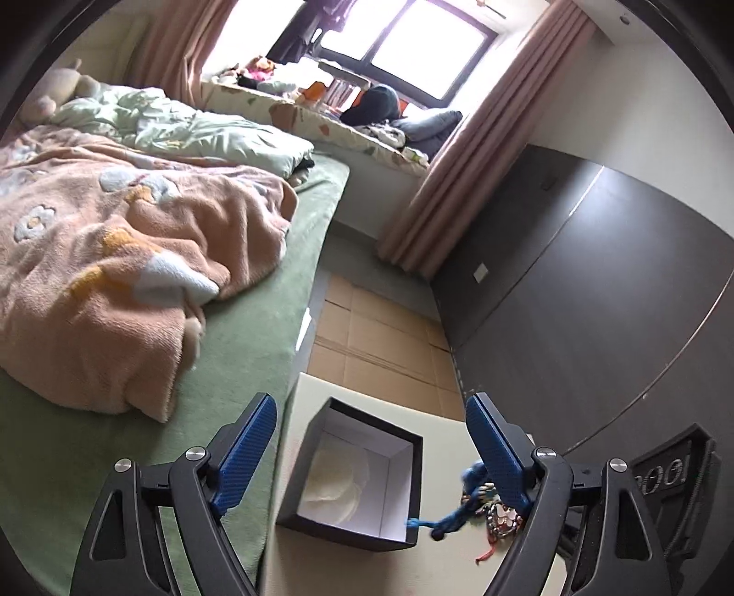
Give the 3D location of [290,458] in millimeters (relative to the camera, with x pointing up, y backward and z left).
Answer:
(-132, -236, 75)

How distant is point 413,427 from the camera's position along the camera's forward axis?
343 millimetres

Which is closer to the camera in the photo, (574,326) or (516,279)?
(574,326)

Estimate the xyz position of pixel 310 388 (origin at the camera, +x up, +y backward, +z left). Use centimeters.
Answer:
(-7.9, -30.9, 6.6)

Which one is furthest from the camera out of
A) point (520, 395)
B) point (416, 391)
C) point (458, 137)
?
point (458, 137)

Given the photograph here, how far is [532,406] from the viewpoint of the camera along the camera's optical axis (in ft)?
2.66

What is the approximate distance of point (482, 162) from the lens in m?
1.29

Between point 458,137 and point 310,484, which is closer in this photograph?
point 310,484

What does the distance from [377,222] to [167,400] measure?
1.66 meters

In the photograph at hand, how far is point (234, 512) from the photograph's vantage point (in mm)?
173

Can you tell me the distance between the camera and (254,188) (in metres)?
0.46

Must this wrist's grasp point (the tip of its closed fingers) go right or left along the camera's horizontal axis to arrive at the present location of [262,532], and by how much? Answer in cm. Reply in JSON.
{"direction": "left", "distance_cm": 8.8}

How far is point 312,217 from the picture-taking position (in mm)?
654

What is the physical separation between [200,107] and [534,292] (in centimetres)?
201.2

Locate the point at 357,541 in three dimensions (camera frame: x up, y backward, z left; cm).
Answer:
(-17.8, -17.4, 0.9)

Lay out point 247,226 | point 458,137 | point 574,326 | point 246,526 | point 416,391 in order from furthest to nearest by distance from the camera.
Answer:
point 458,137
point 416,391
point 574,326
point 247,226
point 246,526

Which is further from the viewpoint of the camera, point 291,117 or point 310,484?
point 291,117

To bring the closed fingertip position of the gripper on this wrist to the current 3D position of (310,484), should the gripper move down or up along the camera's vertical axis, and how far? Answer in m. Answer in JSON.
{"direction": "down", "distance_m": 0.118}

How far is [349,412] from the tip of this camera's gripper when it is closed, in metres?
0.13

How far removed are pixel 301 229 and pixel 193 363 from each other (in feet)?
1.41

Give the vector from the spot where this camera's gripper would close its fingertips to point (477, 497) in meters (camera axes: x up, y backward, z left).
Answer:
(-0.078, -0.013, -0.068)

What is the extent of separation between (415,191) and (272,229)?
1241 millimetres

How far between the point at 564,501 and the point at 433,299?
1.74m

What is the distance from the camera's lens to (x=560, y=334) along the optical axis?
0.81 meters

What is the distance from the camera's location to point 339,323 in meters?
1.14

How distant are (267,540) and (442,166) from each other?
1.59 m

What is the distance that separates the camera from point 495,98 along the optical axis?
103.8 cm
